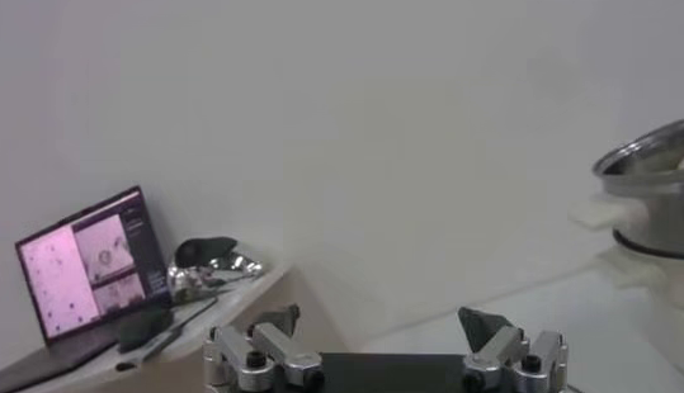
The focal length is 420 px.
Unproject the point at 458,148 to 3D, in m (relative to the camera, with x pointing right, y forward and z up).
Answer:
(0.205, 0.724, 0.083)

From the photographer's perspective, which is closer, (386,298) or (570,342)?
(570,342)

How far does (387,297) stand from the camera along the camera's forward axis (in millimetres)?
795

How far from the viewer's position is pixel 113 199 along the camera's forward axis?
2.971ft

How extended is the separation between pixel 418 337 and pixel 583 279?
0.969 feet

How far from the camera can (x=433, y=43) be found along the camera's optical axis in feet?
2.331

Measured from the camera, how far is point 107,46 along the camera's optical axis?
876mm

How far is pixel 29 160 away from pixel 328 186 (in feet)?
2.280

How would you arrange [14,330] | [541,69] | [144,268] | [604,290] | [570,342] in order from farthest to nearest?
[14,330], [144,268], [541,69], [604,290], [570,342]

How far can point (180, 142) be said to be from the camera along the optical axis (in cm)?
86.5

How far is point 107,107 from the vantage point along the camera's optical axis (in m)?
0.897

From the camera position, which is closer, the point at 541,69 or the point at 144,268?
the point at 541,69

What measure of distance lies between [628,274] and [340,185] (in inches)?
20.10

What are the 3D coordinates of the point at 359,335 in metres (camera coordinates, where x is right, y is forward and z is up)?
(0.036, 0.821, -0.277)

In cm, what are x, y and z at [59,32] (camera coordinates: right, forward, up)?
(-58.1, 90.0, 33.7)

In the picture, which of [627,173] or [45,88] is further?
[45,88]

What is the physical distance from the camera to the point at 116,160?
0.911 meters

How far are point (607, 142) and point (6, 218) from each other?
1.273 metres

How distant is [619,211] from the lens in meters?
0.340

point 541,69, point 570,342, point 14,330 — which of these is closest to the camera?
point 570,342

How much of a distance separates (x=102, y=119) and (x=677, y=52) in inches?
41.70

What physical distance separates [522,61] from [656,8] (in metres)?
0.203

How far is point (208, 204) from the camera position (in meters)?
0.868
